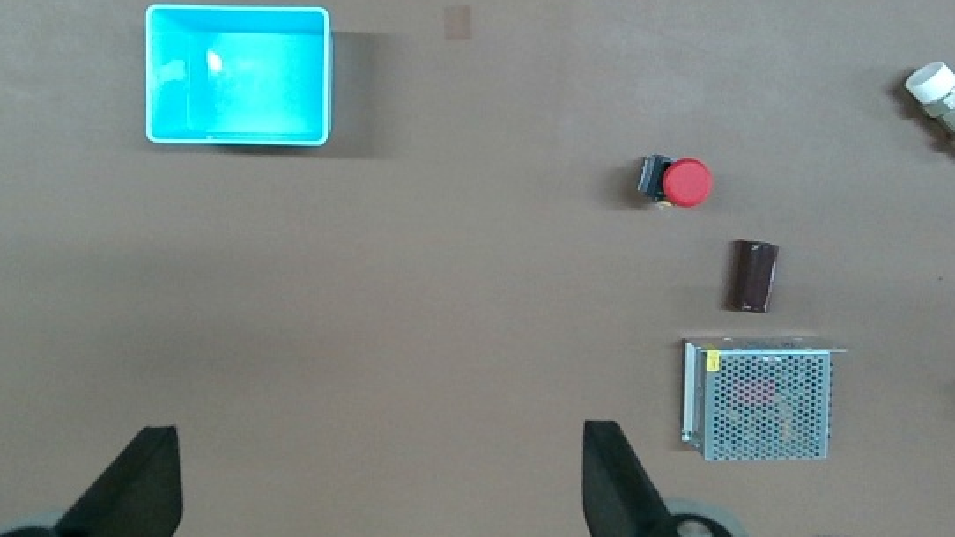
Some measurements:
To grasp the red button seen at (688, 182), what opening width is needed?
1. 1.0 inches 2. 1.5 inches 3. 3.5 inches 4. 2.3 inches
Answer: 2. 1.5 inches
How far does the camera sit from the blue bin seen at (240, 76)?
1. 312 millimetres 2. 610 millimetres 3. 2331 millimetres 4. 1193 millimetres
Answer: 2. 610 millimetres
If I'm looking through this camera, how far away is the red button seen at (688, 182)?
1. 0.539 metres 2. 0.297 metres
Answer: 1. 0.539 metres
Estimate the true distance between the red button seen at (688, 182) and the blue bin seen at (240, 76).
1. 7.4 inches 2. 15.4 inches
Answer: 2. 15.4 inches
